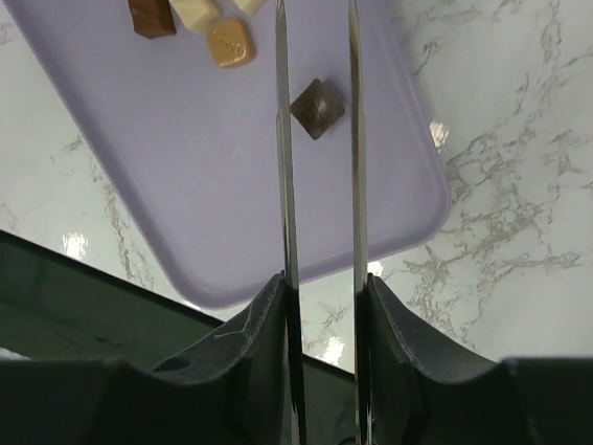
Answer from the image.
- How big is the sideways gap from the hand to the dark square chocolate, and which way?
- left: 6 millimeters
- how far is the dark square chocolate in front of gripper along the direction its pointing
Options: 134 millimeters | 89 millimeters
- 134 millimeters
